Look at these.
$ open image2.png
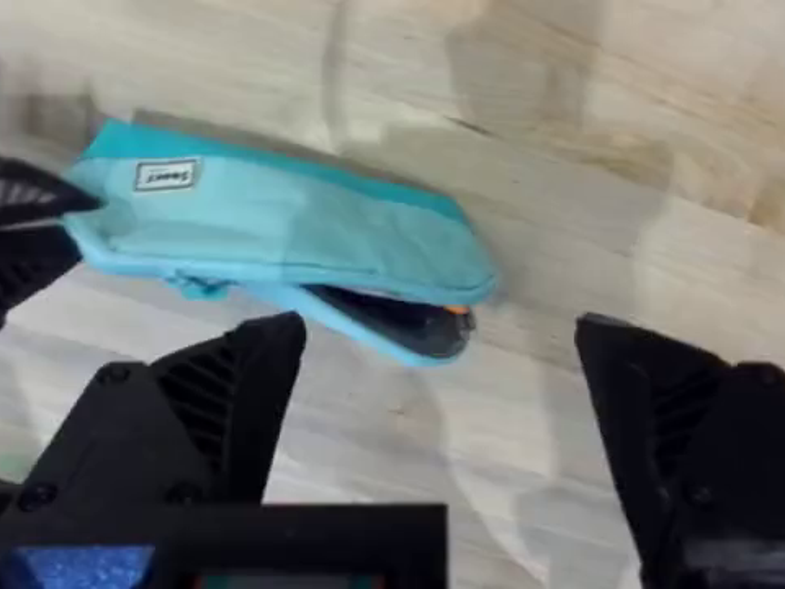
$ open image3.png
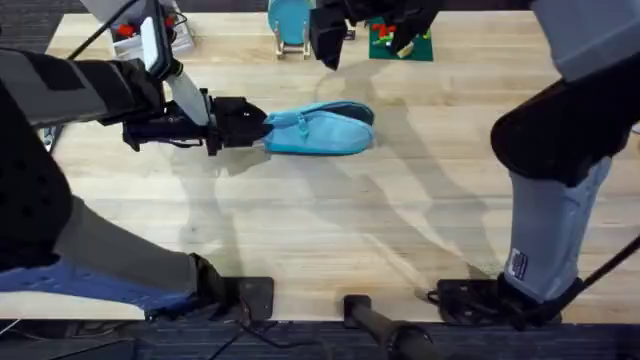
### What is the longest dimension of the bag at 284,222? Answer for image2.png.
22.5 centimetres

